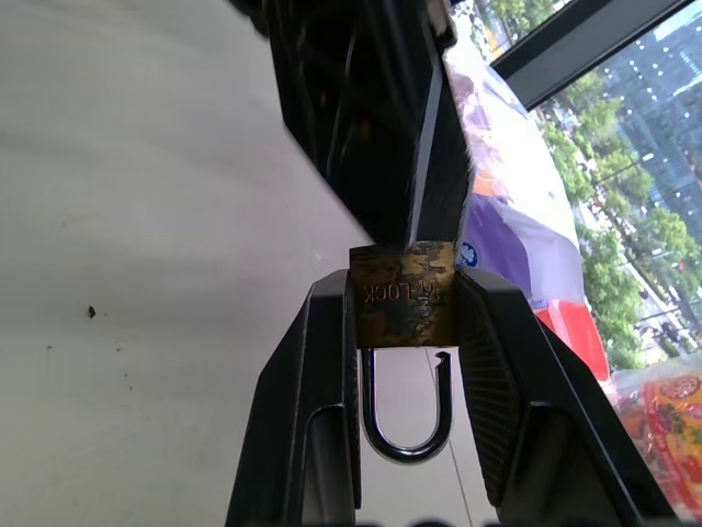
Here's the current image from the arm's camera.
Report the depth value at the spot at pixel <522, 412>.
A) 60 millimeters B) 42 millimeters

A) 60 millimeters

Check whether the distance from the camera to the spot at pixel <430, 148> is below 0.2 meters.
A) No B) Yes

B) Yes

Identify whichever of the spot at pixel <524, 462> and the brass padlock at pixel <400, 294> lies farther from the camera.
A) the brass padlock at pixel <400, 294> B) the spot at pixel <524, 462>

A) the brass padlock at pixel <400, 294>

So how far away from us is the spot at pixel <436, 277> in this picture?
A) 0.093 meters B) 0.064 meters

A) 0.093 meters

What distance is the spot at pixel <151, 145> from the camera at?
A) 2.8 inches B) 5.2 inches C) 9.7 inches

C) 9.7 inches

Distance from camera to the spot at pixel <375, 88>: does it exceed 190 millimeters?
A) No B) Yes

A) No

